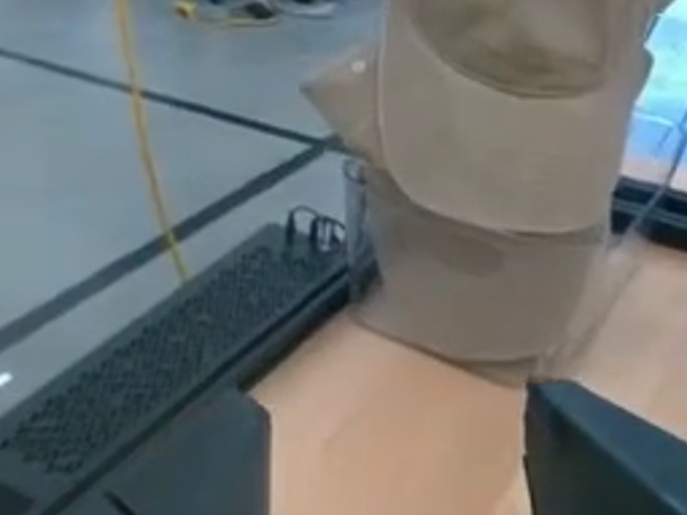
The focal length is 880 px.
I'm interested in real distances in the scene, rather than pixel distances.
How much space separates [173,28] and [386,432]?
155.49 inches

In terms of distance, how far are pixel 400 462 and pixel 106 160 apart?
2.545m

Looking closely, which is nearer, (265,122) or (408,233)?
(408,233)

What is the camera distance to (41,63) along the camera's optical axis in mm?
3646

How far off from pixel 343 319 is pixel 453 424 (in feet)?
0.394

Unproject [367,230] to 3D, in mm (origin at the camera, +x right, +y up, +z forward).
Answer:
(15, 17, 561)

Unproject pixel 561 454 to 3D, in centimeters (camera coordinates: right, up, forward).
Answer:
(2.3, -2.1, 9.4)

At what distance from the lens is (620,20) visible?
1.518ft

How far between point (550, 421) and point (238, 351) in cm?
44.0

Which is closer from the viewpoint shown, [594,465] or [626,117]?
[594,465]

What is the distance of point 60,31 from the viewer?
4.034m

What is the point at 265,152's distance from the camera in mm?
2962

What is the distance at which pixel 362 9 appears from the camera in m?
4.637

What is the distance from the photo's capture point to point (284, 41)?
4.082 meters

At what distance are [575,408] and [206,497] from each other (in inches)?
1.68

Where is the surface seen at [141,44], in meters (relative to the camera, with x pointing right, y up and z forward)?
(-0.924, 0.970, 3.935)

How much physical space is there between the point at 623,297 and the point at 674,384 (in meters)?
0.102

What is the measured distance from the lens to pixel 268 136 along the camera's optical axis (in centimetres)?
308.0

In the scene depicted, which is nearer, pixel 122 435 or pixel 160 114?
pixel 122 435

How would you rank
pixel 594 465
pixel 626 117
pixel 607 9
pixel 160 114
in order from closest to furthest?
pixel 594 465, pixel 607 9, pixel 626 117, pixel 160 114

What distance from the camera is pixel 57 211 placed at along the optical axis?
8.235 ft

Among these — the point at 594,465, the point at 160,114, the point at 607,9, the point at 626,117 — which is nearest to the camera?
the point at 594,465

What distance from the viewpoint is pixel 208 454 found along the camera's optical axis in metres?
0.083
